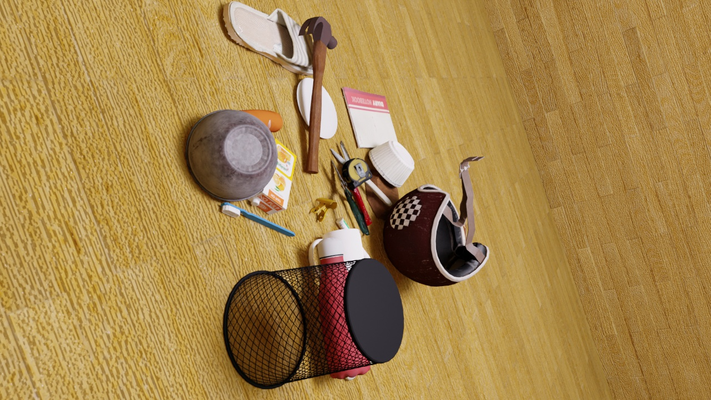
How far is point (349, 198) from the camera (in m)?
1.065
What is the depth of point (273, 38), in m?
0.982
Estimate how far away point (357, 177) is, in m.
1.128
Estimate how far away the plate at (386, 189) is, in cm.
122.2
